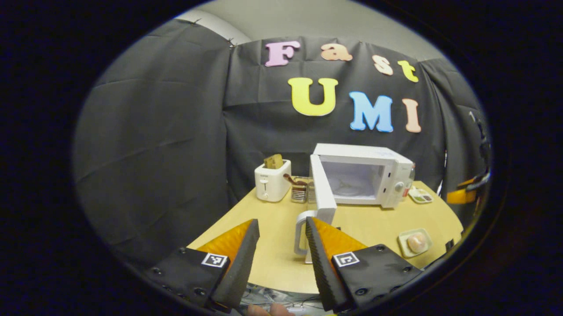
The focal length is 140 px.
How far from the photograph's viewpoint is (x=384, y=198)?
0.490 metres

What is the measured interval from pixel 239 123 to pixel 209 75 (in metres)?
0.501

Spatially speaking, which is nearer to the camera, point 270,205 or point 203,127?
point 270,205

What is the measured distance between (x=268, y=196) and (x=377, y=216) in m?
0.518

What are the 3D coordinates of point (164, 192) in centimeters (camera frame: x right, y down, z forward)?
(-60.9, 17.8, 52.2)

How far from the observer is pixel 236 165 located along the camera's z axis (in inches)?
41.71

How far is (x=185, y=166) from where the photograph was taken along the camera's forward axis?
66.5cm

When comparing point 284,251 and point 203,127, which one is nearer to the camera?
point 284,251

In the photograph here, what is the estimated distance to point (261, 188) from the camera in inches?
25.39

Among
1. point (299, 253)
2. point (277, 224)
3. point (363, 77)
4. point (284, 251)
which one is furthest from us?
point (363, 77)

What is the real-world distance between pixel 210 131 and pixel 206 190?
1.465 feet

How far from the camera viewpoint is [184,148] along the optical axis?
0.657 metres

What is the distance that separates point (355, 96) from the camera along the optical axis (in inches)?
32.54

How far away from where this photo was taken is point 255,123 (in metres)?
0.965

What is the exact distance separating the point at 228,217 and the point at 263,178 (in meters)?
0.254

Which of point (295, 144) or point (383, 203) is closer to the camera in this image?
point (383, 203)

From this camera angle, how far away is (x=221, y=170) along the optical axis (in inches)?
36.97

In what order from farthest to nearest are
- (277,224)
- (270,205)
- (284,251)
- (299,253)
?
(270,205)
(277,224)
(284,251)
(299,253)

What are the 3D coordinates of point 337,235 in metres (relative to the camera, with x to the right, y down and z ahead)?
(0.048, 0.073, 0.100)

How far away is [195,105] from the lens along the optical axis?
689 millimetres

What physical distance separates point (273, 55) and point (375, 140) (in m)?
1.127

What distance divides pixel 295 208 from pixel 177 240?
2.402ft

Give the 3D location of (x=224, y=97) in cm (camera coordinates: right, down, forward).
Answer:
(-46.6, -58.5, 94.7)
